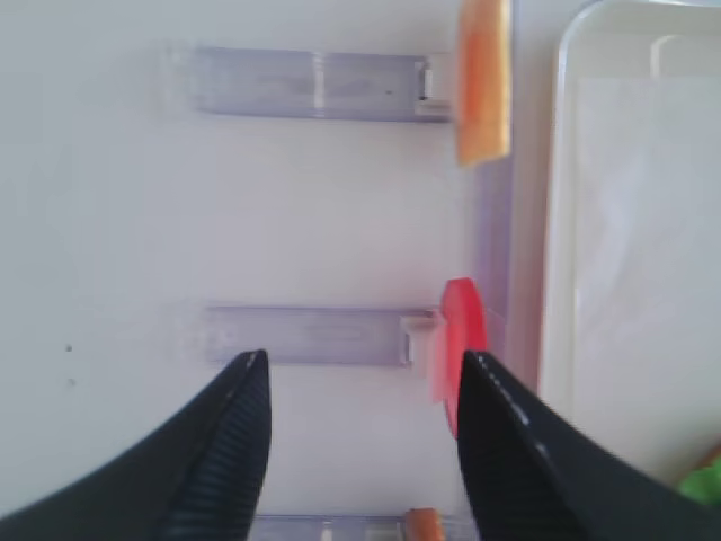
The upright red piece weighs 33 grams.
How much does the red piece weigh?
33 grams.

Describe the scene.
A white surface has long, see-through slots or strips running across it, with upright orange and red pieces at their right ends. A white container with rounded corners sits on the right, with something green near its lower edge. Two dark gripper fingers reach in from the bottom.

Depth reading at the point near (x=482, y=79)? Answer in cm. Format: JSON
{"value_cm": 23.1}

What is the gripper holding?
The gripper doesn't appear to be holding anything; its fingers are open.

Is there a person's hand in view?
No, there isn't.

